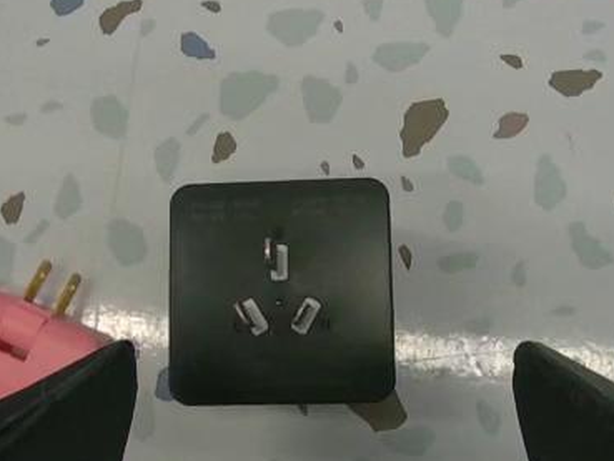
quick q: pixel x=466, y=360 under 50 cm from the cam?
Yes

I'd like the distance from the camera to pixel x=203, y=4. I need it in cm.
26 cm

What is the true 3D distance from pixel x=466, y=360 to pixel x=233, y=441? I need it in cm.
9 cm

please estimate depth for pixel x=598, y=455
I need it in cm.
10 cm

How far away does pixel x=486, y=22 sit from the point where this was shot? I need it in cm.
25 cm

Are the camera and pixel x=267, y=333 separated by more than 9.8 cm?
Yes

